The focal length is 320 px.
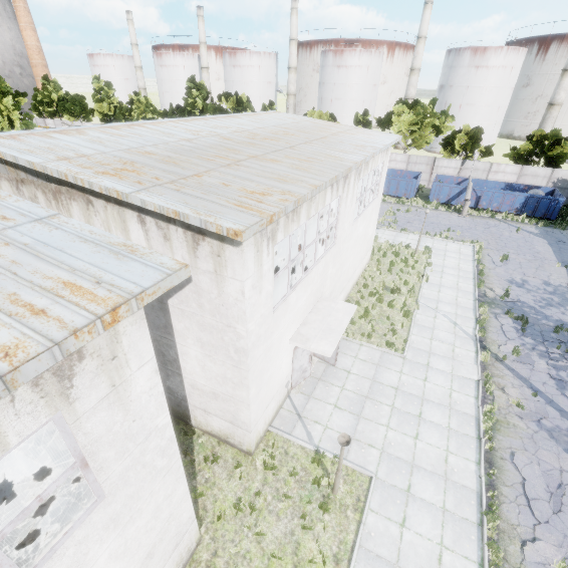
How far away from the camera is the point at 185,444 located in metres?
10.7

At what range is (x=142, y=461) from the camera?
5.33m

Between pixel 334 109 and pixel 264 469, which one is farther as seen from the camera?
pixel 334 109

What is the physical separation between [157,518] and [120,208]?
6744mm

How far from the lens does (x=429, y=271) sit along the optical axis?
22.0 meters

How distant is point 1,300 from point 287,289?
7.06 metres

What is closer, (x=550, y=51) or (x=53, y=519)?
(x=53, y=519)

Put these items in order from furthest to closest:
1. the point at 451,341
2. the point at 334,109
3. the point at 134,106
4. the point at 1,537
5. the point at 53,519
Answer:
1. the point at 334,109
2. the point at 134,106
3. the point at 451,341
4. the point at 53,519
5. the point at 1,537

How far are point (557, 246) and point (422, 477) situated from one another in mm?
26041

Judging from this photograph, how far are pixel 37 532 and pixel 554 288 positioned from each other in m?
27.5

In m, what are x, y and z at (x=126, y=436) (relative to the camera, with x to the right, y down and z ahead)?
(-2.41, 2.34, 4.85)

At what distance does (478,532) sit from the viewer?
8.76 m

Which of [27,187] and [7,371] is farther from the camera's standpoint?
[27,187]

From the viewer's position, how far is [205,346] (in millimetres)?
8759

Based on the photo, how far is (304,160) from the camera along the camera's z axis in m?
10.9

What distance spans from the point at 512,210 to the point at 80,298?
129 ft

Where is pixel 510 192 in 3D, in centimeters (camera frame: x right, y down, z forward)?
(2245, -907, 3221)

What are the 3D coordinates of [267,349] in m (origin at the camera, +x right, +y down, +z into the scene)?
(-0.48, 1.92, 9.30)

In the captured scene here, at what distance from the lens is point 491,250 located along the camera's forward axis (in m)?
25.4

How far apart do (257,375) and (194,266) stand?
367cm

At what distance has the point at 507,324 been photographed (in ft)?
56.0

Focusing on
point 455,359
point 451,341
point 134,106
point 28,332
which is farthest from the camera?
point 134,106

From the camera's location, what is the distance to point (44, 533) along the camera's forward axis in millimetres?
8351
